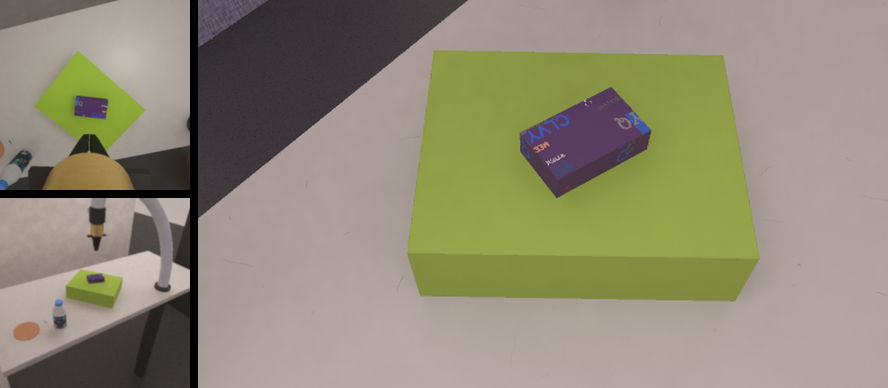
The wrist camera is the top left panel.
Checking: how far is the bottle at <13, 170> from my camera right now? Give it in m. 0.312 m
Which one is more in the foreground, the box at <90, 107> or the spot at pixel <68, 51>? the box at <90, 107>
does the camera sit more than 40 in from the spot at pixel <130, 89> no
